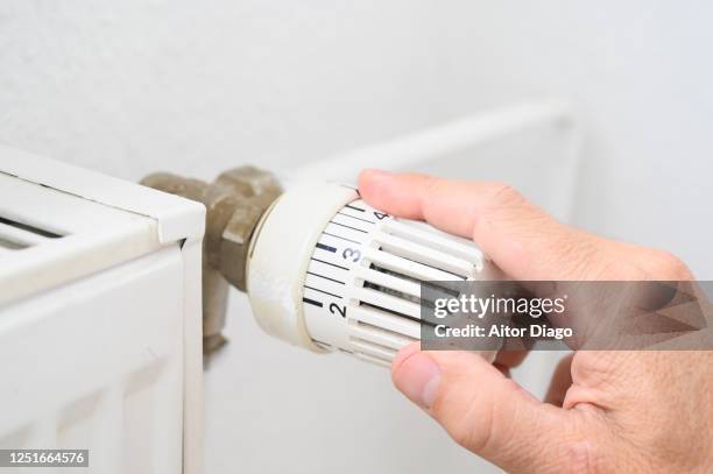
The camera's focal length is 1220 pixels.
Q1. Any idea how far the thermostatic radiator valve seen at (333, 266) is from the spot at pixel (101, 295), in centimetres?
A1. 6.3cm

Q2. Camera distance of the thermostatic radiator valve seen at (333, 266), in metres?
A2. 0.304m

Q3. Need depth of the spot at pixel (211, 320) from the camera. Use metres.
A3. 0.362m

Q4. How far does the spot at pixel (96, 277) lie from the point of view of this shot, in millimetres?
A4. 266mm

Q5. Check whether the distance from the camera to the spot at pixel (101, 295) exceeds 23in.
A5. no

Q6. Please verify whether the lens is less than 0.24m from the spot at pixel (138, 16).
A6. no

